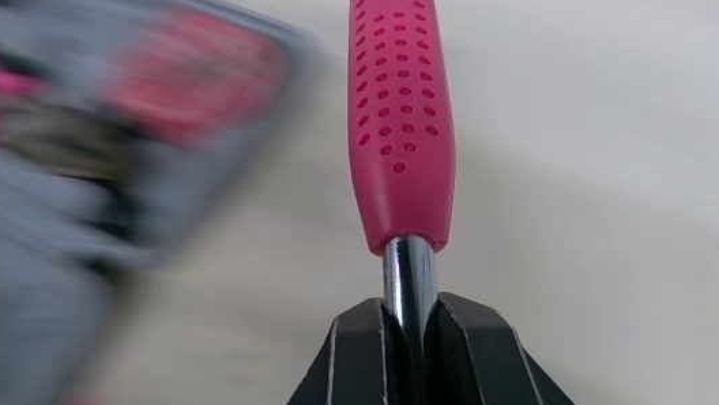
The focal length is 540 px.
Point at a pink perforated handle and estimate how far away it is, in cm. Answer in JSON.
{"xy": [401, 126], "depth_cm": 10.4}
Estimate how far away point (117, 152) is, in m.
0.185
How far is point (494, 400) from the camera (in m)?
0.062
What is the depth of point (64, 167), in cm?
17.9
